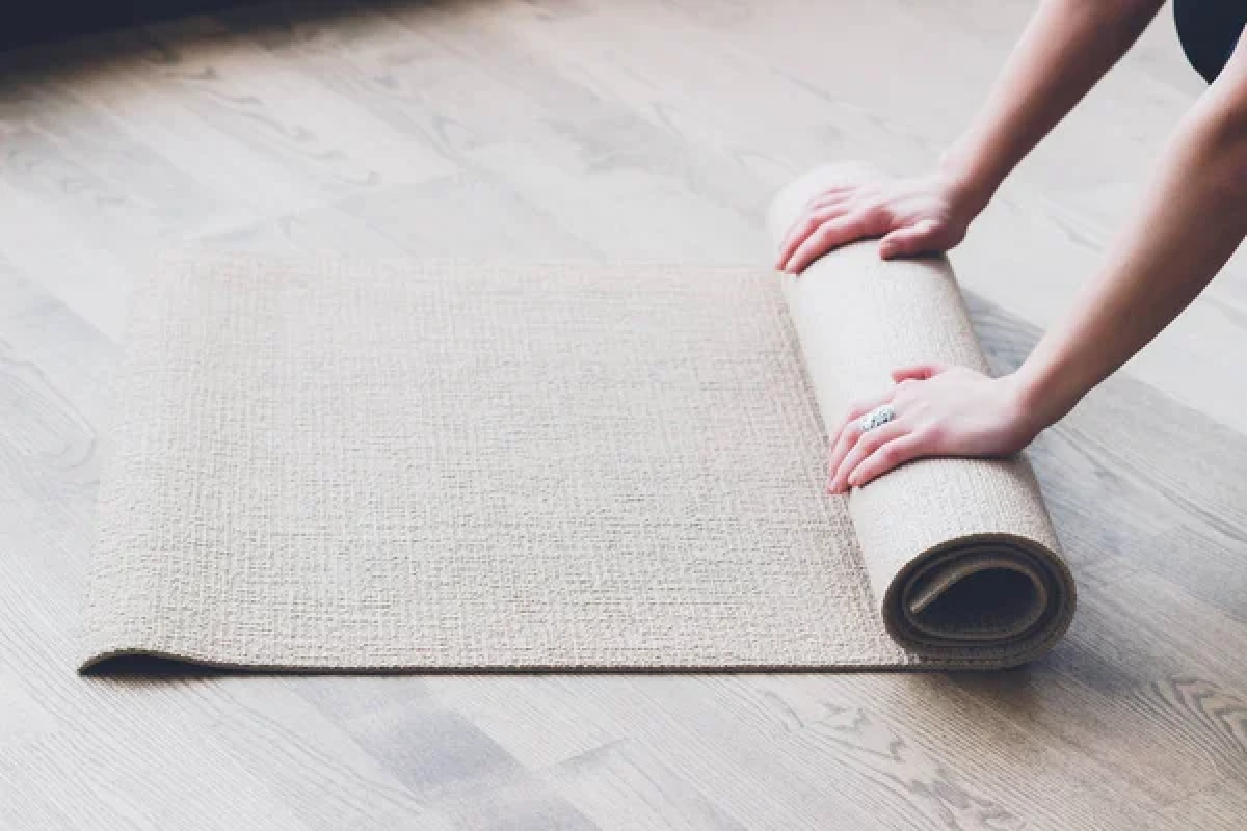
Tell me the distance from the viewpoint to the beige yoga mat at (547, 476). In meters, please.

2.21

